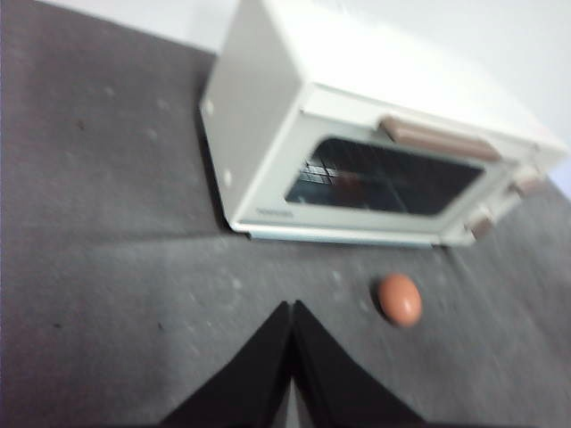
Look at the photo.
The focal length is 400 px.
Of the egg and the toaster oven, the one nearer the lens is the toaster oven.
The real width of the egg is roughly 0.046 m.
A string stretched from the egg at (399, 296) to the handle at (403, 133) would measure 0.198 m.
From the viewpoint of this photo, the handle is 0.331 m away.
